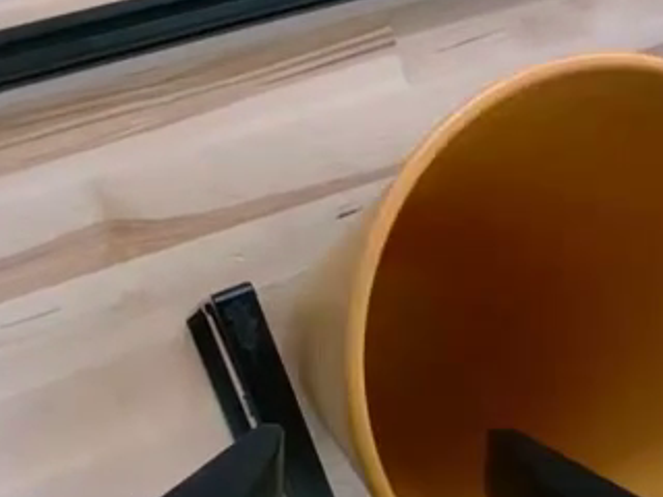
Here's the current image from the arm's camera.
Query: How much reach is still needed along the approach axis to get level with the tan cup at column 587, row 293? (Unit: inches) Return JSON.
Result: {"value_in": 2.3}
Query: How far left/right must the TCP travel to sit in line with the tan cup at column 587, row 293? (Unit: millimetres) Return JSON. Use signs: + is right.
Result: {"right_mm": 50}
